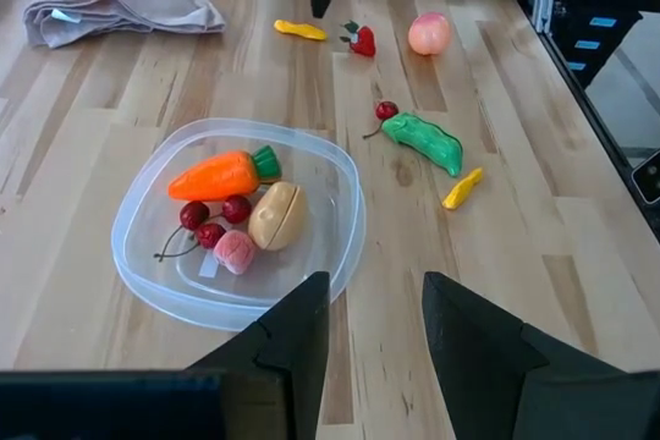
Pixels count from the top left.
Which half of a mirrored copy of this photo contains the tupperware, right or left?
right
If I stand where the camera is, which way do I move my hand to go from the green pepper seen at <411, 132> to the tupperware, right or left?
left
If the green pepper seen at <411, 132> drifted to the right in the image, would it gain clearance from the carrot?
yes
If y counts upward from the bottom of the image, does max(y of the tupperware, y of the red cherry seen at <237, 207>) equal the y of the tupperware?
no
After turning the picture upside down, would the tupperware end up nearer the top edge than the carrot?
yes
